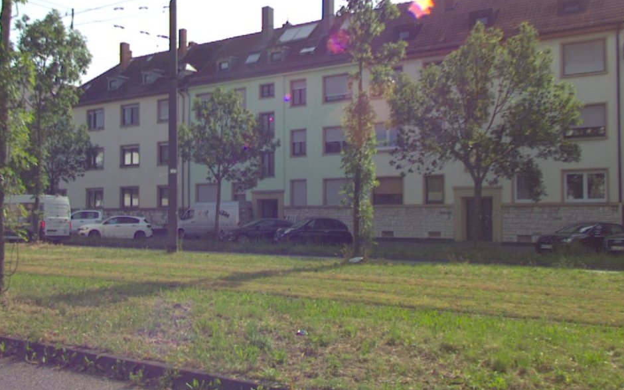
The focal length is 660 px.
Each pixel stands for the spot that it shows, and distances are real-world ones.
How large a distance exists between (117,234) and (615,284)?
93.0 feet

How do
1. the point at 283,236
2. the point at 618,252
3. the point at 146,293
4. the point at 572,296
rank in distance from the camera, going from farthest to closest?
the point at 283,236, the point at 618,252, the point at 572,296, the point at 146,293

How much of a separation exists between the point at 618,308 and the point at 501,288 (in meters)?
2.53

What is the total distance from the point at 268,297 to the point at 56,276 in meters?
5.81

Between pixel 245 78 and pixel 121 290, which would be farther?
pixel 245 78

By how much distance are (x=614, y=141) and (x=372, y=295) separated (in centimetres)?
2798

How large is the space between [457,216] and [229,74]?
1823cm

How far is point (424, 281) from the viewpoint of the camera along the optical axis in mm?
13484

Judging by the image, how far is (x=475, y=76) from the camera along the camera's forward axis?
29.9 meters

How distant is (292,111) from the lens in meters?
42.7

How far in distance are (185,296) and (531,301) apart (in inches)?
197

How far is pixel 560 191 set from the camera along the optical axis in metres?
35.7

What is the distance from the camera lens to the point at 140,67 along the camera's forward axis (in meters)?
55.0

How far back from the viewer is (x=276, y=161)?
141 ft

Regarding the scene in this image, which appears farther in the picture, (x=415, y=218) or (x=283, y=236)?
(x=415, y=218)

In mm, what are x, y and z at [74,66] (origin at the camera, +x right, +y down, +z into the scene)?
(-9339, -4972, 24970)

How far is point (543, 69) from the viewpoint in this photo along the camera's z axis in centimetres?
2771

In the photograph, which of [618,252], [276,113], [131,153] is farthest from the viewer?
[131,153]

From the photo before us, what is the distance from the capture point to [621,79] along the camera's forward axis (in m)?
34.8

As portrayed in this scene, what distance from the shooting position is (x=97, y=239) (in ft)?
117

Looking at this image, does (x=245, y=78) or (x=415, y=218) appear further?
(x=245, y=78)

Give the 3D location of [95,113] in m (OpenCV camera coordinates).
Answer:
(-17.34, -6.32, 51.01)

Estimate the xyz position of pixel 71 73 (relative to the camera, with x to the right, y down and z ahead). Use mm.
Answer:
(-9581, -4730, 25237)
